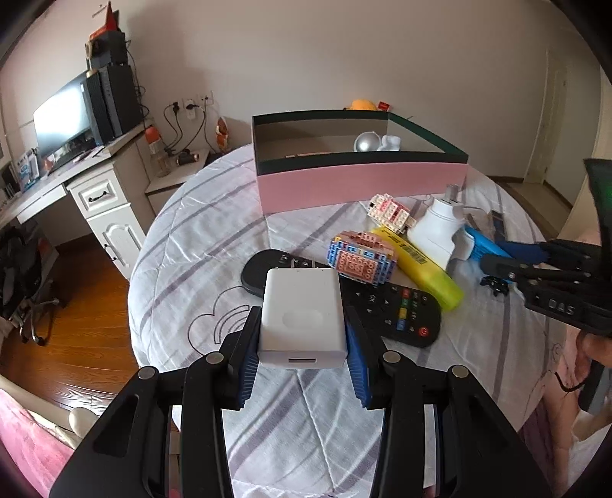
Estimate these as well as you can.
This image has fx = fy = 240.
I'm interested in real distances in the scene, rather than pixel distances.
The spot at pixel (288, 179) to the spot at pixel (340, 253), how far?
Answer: About 105 mm.
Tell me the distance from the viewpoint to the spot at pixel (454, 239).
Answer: 177 mm.
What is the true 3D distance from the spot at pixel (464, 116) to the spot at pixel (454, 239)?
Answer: Somewhere around 1974 mm.
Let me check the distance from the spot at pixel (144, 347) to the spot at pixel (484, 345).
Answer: Best guess: 258 mm.
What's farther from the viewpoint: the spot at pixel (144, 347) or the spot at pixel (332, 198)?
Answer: I think the spot at pixel (332, 198).
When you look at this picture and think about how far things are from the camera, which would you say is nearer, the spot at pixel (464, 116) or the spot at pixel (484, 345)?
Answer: I'd say the spot at pixel (484, 345).
